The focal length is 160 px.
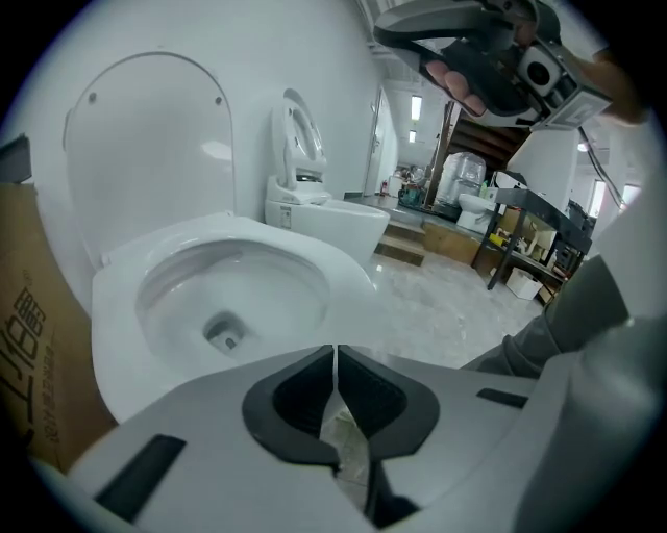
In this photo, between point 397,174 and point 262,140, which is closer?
point 262,140

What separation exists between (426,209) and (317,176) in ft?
7.84

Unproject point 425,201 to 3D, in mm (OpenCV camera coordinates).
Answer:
(1870, -1350, 2820)

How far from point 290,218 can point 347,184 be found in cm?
154.1

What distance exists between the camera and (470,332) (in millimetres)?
615

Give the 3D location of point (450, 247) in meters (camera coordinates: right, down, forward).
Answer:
(1.242, -0.213, 1.450)

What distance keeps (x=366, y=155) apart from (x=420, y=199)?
4.408 feet

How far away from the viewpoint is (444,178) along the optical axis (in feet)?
6.69

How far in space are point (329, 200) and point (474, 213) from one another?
2023 millimetres

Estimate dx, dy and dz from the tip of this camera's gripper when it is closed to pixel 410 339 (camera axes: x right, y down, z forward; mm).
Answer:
(308, 252, 475)

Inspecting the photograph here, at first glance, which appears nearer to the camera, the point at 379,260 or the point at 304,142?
the point at 304,142

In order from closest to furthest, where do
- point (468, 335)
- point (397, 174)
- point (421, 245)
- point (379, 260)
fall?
1. point (468, 335)
2. point (379, 260)
3. point (421, 245)
4. point (397, 174)

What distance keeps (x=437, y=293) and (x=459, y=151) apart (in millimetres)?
3200

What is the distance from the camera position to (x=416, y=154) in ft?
12.41

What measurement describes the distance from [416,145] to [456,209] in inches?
129.16

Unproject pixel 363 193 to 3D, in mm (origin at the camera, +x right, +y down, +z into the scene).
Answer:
(518, -1335, 2648)

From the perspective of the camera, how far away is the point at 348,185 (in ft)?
6.44

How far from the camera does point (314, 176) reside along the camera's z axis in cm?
85.3

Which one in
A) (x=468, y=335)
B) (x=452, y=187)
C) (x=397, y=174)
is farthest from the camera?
(x=397, y=174)

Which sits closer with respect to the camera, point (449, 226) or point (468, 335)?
point (468, 335)

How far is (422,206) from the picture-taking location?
272.2 centimetres

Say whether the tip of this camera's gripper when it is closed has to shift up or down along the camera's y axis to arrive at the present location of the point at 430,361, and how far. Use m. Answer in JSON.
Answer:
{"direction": "down", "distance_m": 0.310}

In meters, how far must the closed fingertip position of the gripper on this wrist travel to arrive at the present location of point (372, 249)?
0.72

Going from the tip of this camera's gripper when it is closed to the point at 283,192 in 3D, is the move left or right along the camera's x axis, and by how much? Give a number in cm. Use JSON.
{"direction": "left", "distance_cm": 24.3}

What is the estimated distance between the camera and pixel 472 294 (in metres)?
0.93

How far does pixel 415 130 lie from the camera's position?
344.3cm

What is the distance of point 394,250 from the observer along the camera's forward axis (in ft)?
4.12
